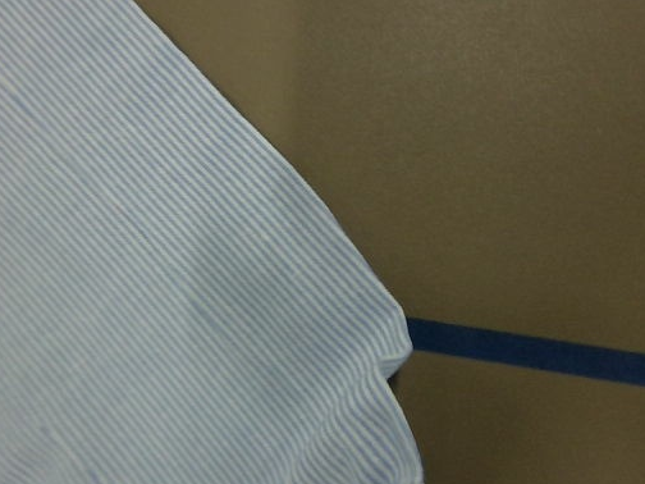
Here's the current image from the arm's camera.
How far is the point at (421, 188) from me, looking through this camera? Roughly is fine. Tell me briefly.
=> Its depth is about 0.19 metres.
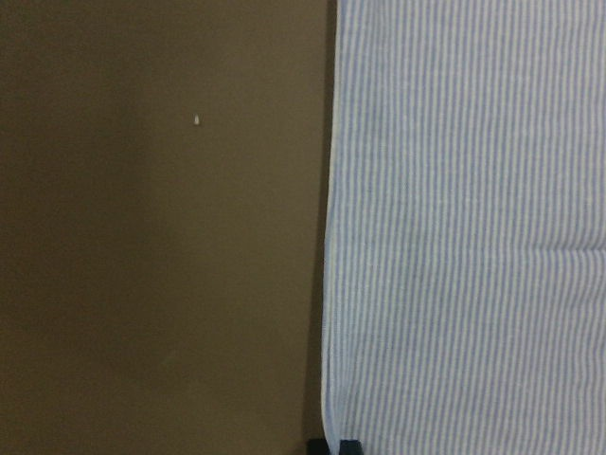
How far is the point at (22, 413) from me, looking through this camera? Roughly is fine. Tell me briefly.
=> Its depth is about 0.16 metres.
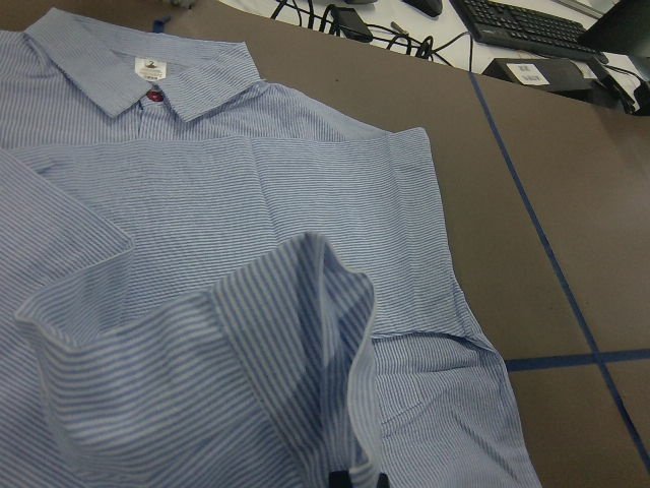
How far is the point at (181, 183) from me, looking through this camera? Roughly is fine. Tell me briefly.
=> Its depth is about 0.36 metres.
